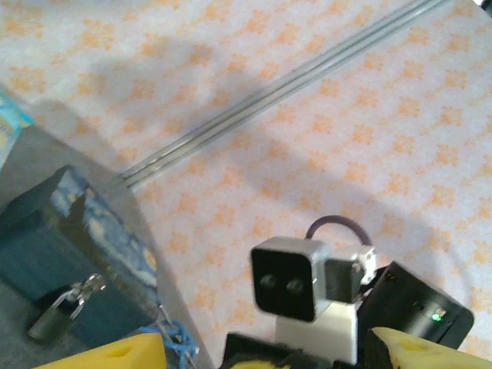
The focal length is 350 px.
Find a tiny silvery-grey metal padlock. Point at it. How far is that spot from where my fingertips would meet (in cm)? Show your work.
Where the fingertips would meet: at (269, 347), depth ~ 9.4 cm
Tiny silvery-grey metal padlock: at (56, 321), depth ~ 32.6 cm
Forward = object depth - fingertip depth = 32.6 - 9.4 = 23.2 cm
Right of the fingertips ~ -19.5 cm
Down from the fingertips ~ 6.3 cm
Straight-line distance = sqrt(forward**2 + right**2 + down**2) = sqrt(23.2**2 + (-19.5)**2 + 6.3**2) = 31.0 cm
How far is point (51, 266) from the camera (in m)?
0.33
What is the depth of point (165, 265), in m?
0.81
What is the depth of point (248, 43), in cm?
69.0
